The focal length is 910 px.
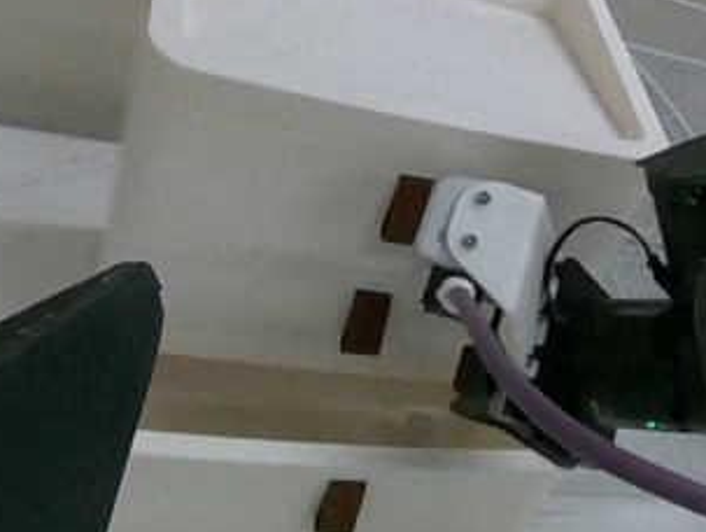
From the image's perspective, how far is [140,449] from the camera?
0.46m

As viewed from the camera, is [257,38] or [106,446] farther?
[257,38]

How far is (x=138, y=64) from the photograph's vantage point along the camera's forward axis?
0.41m

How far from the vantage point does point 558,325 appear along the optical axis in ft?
1.26

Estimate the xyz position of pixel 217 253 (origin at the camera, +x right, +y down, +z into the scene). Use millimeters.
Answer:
(-65, -7, 457)

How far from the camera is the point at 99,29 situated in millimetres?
723

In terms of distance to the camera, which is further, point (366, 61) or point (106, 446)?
point (366, 61)

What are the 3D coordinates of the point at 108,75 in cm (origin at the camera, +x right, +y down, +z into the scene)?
(-19.7, -15.5, 75.3)

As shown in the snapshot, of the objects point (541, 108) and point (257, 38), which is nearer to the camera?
point (257, 38)

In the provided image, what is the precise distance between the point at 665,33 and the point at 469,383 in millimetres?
485

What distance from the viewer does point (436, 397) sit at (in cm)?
55.4

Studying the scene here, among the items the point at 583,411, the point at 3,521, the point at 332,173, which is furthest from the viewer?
the point at 332,173

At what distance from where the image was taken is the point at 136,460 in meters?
0.46

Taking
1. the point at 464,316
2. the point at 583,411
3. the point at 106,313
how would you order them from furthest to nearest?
1. the point at 583,411
2. the point at 464,316
3. the point at 106,313

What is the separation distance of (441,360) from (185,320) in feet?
0.48

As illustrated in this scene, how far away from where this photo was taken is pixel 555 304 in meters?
0.38

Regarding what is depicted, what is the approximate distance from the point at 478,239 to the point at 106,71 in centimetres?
49.5

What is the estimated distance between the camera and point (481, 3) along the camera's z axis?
568mm

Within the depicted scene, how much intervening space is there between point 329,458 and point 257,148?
0.549 feet

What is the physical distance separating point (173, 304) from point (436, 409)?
18.0 cm

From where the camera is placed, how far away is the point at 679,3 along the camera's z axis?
71.1 centimetres

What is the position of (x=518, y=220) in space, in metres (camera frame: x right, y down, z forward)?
(0.064, -0.018, 0.350)

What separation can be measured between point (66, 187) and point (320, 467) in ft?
1.12
